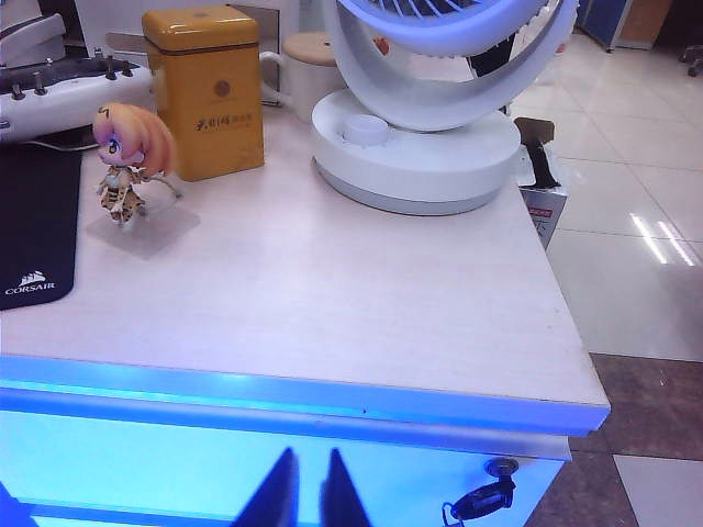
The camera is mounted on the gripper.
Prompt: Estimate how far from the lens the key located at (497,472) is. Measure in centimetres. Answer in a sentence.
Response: Its depth is about 34.7 centimeters.

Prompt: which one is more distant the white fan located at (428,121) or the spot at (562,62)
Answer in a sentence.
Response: The spot at (562,62) is deeper.

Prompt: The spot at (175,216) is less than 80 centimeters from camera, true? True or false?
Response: true

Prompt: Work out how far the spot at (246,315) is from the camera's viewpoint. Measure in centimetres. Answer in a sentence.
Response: Its depth is about 33.5 centimeters.

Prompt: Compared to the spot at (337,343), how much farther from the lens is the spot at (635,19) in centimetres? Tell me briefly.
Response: Roughly 348.9 centimeters farther from the camera.

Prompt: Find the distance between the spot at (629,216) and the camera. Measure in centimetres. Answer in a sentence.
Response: I'd say 198.3 centimeters.

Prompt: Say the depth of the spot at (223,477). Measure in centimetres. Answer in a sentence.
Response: It's roughly 37.3 centimeters from the lens.

